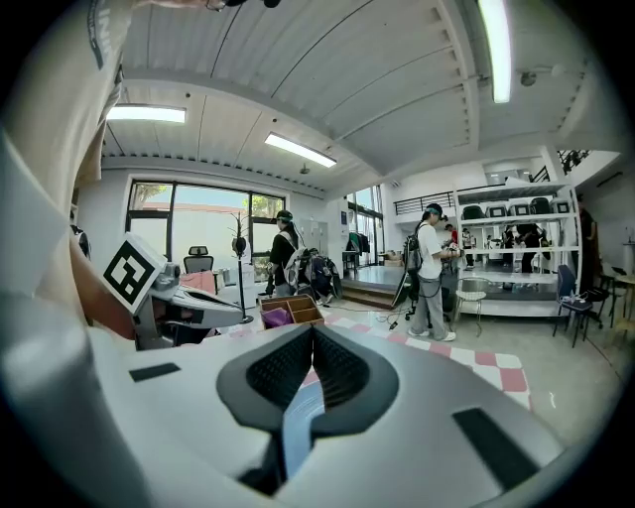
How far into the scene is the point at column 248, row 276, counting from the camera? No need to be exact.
Roughly 9 feet.
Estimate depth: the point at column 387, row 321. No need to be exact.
Depth: 7 feet.
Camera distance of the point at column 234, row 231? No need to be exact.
I'd estimate 10 feet.
